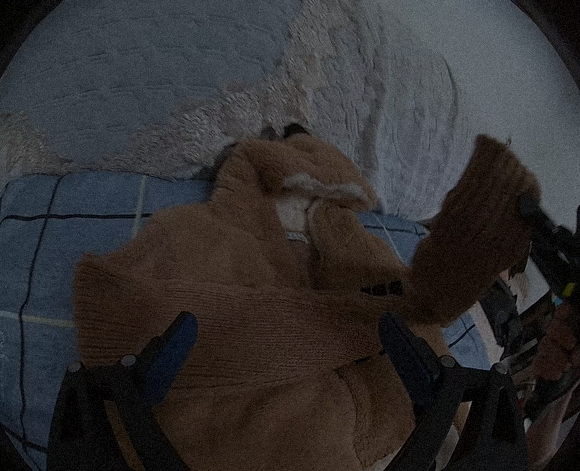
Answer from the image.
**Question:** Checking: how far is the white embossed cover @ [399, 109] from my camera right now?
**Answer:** 35.6 cm

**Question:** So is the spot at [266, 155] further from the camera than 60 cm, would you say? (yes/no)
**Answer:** No

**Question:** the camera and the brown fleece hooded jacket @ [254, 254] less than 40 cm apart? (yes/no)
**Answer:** Yes

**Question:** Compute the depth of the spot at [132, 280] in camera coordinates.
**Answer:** 16.1 cm

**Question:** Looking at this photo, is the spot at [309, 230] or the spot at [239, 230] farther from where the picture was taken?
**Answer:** The spot at [309, 230]

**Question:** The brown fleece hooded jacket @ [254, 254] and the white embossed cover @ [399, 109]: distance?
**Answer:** 41.5 cm

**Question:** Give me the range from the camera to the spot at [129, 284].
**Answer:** 15.8 cm

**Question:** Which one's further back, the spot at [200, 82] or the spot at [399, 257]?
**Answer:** The spot at [399, 257]

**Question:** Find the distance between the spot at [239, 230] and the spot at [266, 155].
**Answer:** 10.4 cm

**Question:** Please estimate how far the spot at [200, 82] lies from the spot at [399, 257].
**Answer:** 48.2 cm

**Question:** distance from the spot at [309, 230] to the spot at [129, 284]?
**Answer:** 26.8 cm

